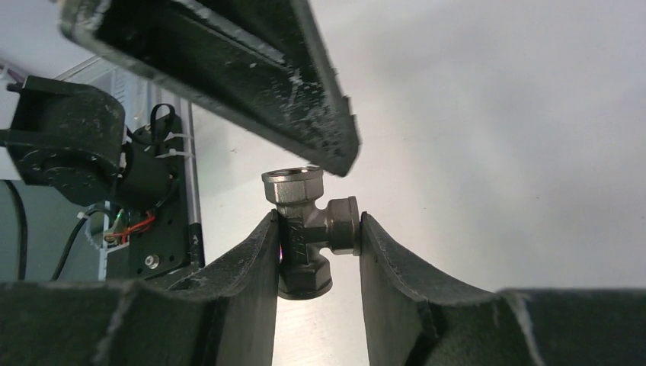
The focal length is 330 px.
Question: From this vantage point, how far off is the surface at (x=518, y=81)? Use cm.
Answer: 29.2 cm.

Question: Along the viewing direction, how far away is the surface at (x=161, y=343)? Use cm.
Answer: 4.1 cm.

Question: Give the depth of the surface at (x=46, y=23) relative to the camera. Use cm.
Answer: 48.0 cm.

Question: Let me know the depth of the surface at (x=554, y=166). Use cm.
Answer: 25.6 cm.

Question: How far off is the surface at (x=107, y=79) from whoever took this picture? Use cm.
Answer: 50.7 cm.

Question: What is the distance between the camera and the surface at (x=340, y=305)? Use cm.
Answer: 26.8 cm.

